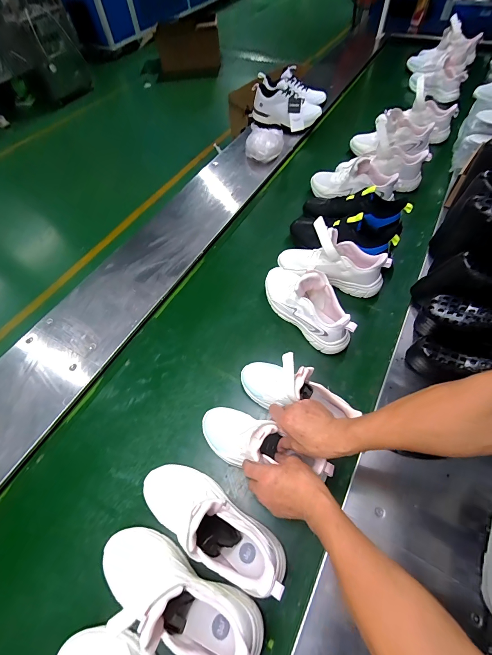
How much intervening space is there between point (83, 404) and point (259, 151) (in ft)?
3.41

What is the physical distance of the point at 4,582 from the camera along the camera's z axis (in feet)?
1.59

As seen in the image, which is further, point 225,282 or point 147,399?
point 225,282

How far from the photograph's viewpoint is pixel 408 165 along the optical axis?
0.95m

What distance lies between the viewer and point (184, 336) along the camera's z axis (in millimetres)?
746

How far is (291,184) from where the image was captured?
3.638 ft

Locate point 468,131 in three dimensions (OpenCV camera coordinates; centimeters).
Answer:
(71.3, -62.9, 94.0)

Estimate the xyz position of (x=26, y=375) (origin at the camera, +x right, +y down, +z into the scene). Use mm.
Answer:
(-503, 110, 671)

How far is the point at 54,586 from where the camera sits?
48.7cm

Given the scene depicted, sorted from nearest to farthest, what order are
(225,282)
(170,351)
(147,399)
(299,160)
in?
(147,399) → (170,351) → (225,282) → (299,160)

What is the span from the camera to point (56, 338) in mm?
720

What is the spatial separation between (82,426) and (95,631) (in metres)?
0.33

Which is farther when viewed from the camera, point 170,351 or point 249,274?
point 249,274

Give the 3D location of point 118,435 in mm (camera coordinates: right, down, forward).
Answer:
(-267, 227, 613)

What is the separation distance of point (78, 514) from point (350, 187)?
1.10 m

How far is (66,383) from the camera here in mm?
669

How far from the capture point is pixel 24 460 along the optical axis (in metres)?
0.58

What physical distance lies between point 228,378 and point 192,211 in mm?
580

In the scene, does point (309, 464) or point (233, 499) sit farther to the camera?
point (233, 499)

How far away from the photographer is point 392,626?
0.26 m

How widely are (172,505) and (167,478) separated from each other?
0.167 feet

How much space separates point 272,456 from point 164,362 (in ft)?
1.13

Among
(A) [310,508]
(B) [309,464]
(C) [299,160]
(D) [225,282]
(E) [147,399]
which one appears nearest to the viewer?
(A) [310,508]
